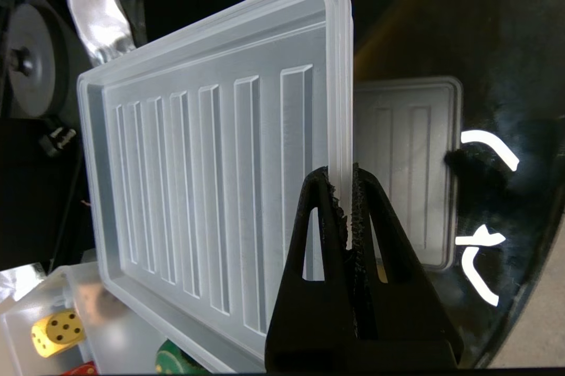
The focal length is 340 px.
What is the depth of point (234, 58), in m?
0.174
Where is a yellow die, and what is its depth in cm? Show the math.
Position in the image: (57, 332)
Edge pixels: (50, 315), (64, 350)
Apparent span = sqrt((64 - 50)^2 + (350 - 315)^2) = 38 px
Real span ≈ 5.5 cm
Depth = focal length * real span / apparent span = 340 * 5.5 / 38 = 49.2 cm
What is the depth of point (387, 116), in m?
0.223
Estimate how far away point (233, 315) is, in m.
0.199
